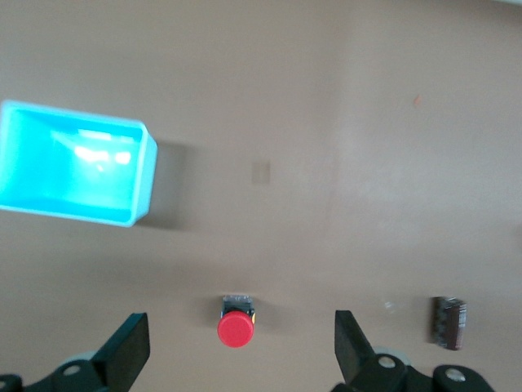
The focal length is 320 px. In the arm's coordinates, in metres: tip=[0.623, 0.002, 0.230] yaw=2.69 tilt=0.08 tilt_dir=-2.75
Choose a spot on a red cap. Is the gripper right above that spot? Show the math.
Red cap: pixel (234, 328)
Where the gripper would land: (245, 242)
Error right in the picture: about -0.013 m
Error up in the picture: about -0.080 m
Picture right, in the arm's axes = (cos(yaw), sin(yaw)) = (cos(2.69), sin(2.69)) = (-0.900, 0.436)
Picture up, in the arm's axes = (-sin(yaw), cos(yaw)) = (-0.436, -0.900)
Move = error right * picture right + error up * picture up = -0.013 * (-0.900, 0.436) + (-0.080) * (-0.436, -0.900) = (0.047, 0.066) m
New position = tip + move = (0.623, 0.002) + (0.047, 0.066) = (0.670, 0.068) m
Length of the move = sqrt(0.047^2 + 0.066^2) = 0.081 m
Lined up (within 0.02 m)? 0.081 >= 0.02, so no
